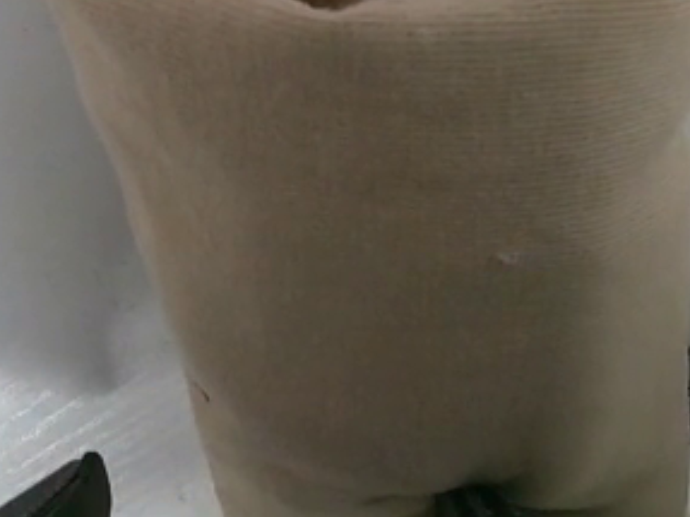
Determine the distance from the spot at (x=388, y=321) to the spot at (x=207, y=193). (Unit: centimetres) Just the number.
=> 2.8
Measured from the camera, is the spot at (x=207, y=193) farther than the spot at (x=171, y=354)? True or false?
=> False.
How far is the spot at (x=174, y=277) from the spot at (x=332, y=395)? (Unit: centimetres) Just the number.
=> 2.7
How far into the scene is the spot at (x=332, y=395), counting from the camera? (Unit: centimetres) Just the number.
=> 12.7
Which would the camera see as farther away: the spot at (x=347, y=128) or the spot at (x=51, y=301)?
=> spot at (x=51, y=301)
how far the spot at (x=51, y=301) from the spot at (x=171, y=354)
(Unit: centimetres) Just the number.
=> 2.2
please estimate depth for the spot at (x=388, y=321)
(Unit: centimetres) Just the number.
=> 12.2
